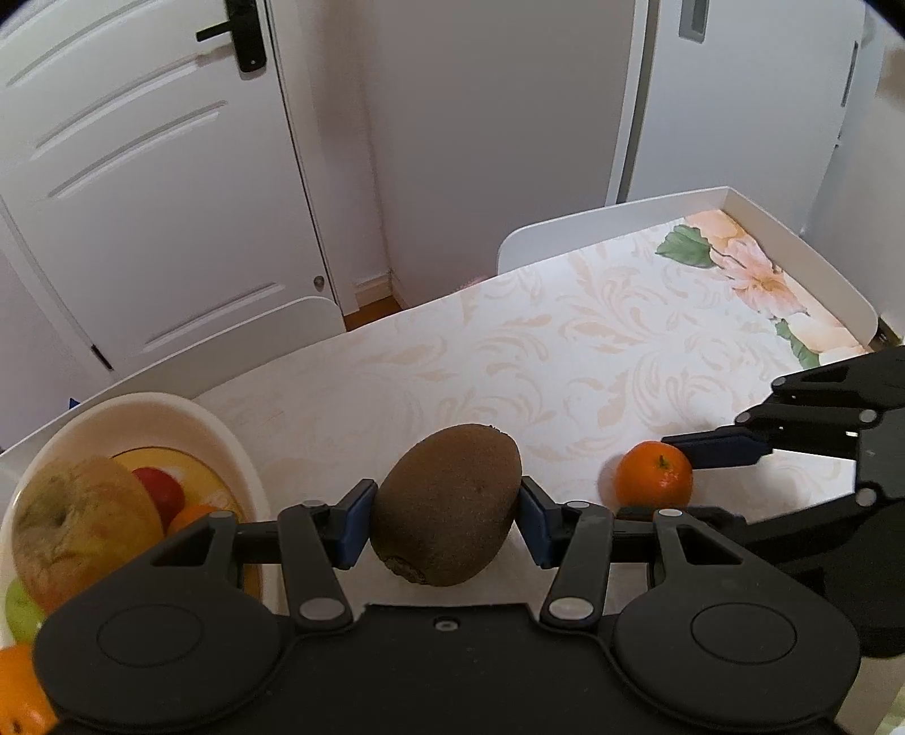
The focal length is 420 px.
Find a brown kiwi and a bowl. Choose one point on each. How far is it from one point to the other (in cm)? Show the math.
Brown kiwi: at (444, 509), depth ~ 12.6 cm
Bowl: at (120, 424), depth ~ 18.6 cm
Difference in the image plane ~ 18.5 cm
Depth difference = 18.6 - 12.6 = 6.0 cm
Straight-line distance = sqrt(difference in the image plane**2 + depth difference**2) = sqrt(18.5**2 + 6.0**2) = 19.4 cm
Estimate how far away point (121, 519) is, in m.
0.109
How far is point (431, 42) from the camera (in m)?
0.486
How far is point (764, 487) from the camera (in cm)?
17.9
